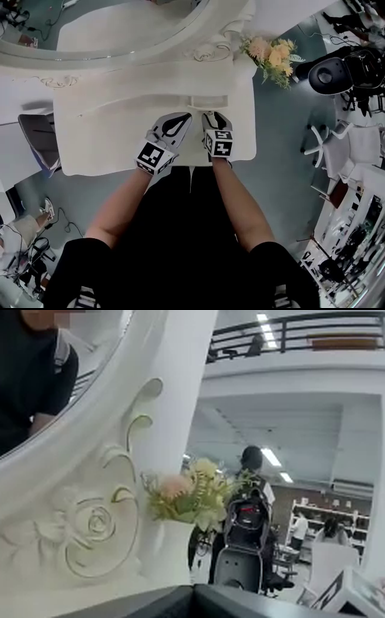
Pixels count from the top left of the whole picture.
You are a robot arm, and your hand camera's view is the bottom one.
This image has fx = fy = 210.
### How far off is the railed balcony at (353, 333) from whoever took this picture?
222.9 cm from the camera.

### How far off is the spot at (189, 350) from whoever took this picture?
45.9 cm from the camera.

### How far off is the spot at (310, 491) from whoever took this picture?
466.2 cm from the camera.

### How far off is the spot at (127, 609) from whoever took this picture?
7.5 cm from the camera.

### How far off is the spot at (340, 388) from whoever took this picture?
195.3 cm from the camera.

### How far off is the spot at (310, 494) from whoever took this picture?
464.2 cm from the camera.

